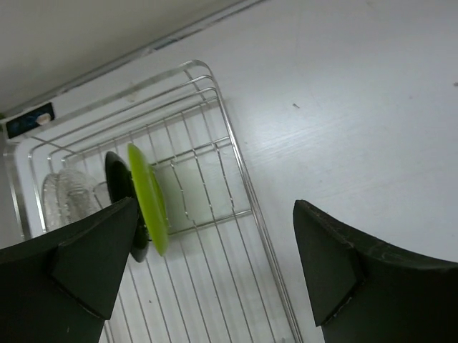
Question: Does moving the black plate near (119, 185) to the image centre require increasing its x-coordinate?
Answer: yes

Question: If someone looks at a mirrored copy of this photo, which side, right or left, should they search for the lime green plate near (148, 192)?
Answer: right

